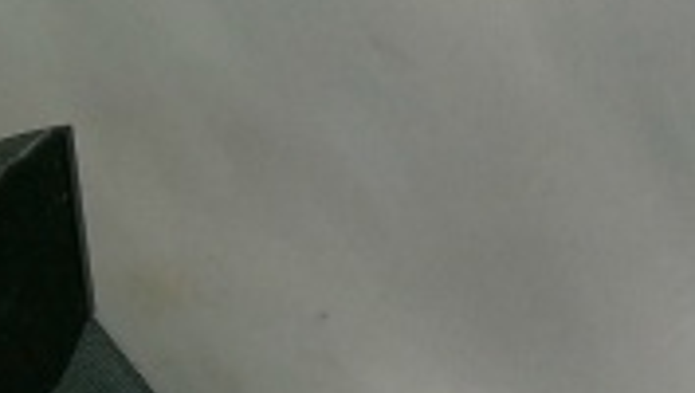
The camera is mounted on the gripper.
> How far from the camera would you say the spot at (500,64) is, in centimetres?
12.0 cm
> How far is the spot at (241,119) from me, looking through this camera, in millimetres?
126 mm
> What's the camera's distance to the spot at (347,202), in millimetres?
130 mm
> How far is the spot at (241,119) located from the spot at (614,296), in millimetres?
63 mm
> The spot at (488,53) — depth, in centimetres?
11.9 cm
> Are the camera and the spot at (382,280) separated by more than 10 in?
nope
